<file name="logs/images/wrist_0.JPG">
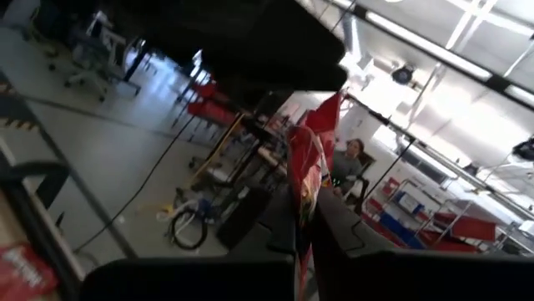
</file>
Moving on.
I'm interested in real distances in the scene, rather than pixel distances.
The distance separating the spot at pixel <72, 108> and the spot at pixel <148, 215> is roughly 1.55m.
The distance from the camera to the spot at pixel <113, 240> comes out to 1.66m.
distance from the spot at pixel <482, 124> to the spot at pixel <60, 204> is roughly 4.83m
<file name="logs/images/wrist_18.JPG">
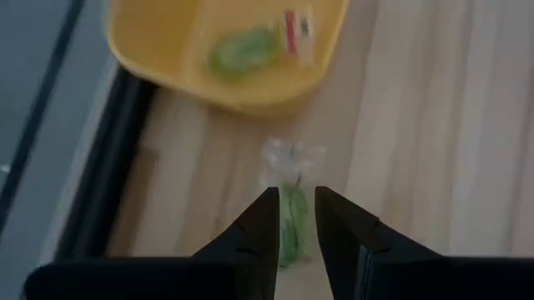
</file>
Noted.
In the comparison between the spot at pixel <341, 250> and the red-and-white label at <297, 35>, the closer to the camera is the spot at pixel <341, 250>.
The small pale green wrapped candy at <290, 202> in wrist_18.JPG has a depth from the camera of 0.15m.
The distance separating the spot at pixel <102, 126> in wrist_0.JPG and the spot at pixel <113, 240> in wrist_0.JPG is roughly 1.61m.
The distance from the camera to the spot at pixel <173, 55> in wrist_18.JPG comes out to 0.16m.
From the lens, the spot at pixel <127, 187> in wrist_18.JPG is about 0.17m away.
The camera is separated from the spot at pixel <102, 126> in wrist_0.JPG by 2.81m.
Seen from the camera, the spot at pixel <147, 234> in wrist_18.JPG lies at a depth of 0.17m.
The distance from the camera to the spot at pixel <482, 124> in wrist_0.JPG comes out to 3.77m.
